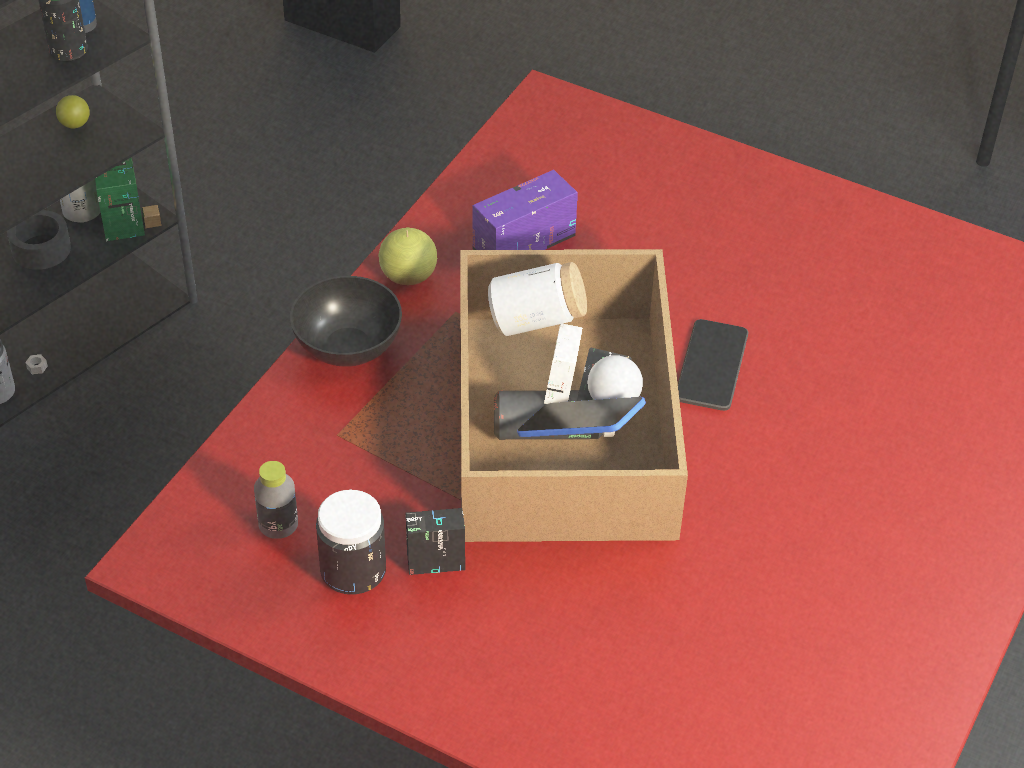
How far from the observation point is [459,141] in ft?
12.841

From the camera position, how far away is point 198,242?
145.37 inches

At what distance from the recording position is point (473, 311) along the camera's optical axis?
2.497 metres

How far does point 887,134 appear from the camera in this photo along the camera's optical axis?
395.3cm

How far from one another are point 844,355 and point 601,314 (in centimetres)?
32.3

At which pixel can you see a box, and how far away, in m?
[435, 541], 2.182 m

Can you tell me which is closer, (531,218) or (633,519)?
(633,519)

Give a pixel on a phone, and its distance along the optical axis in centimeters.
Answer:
[581,417], 223.7 centimeters

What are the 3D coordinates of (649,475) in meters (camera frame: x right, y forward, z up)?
(0.158, 2.175, -0.105)

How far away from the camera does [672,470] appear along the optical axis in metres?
2.181

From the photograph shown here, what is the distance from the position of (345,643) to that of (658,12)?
7.927ft

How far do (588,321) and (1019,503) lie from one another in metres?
0.600

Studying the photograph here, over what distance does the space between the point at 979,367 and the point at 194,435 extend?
4.831ft

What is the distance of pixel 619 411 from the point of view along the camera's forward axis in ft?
7.255

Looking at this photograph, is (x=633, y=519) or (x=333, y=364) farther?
(x=333, y=364)

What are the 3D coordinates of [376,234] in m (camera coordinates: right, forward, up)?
(-0.266, 3.717, 0.294)

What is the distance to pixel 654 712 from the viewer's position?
209.9cm

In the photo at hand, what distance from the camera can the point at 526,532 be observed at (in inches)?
88.44

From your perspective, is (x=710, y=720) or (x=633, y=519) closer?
(x=710, y=720)
